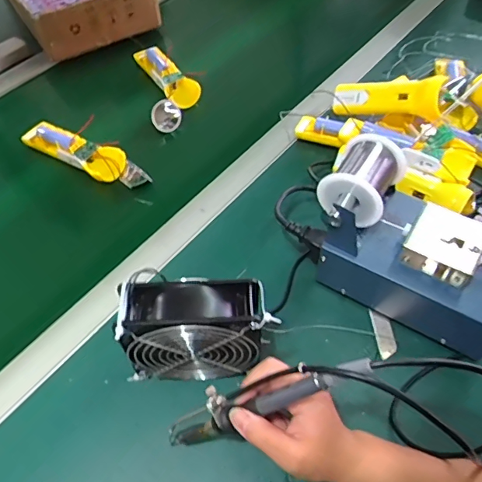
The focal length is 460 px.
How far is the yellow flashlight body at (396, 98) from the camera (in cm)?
62.9
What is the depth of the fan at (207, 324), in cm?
42.7
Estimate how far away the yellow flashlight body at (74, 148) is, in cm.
65.5
